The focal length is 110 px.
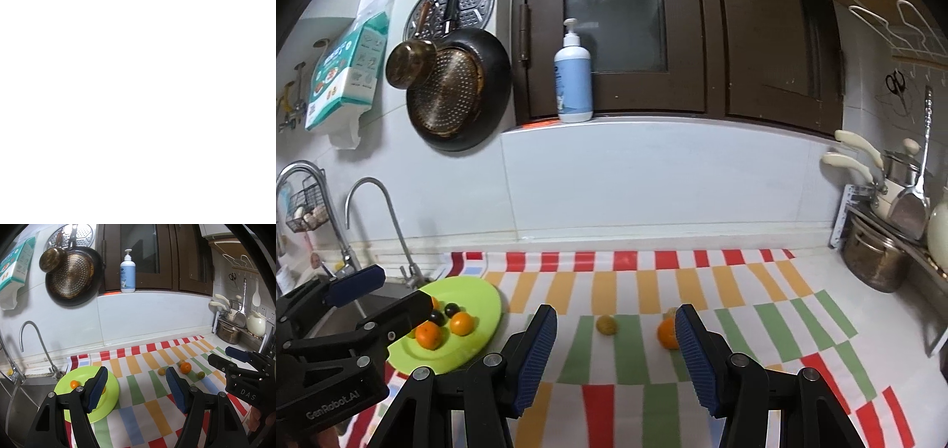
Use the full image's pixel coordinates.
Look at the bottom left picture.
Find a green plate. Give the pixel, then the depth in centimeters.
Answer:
(112, 384), 29.1 centimeters

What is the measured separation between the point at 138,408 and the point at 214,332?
2.322ft

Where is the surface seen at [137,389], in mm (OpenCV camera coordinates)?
(3, 144, 292)

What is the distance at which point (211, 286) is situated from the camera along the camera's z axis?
0.552 metres

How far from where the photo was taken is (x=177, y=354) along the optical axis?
0.435 meters

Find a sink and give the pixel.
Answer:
(20, 394)

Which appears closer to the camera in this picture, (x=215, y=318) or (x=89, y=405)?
(x=89, y=405)

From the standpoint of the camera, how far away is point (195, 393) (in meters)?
0.067

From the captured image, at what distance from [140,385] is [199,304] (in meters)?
0.526

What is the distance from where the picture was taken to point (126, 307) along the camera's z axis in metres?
0.397

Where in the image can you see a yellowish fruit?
(161, 371)

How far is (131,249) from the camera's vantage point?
0.291 metres

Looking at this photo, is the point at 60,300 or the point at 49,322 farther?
the point at 49,322

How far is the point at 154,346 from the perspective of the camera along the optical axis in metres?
0.488

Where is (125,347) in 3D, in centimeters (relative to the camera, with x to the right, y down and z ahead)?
(-4.8, 2.9, 45.7)

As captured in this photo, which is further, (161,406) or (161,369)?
(161,369)

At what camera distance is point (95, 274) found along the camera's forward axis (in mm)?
273

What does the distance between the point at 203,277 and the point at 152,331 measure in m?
0.528

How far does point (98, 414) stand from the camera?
201 millimetres

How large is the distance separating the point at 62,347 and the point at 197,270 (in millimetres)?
847
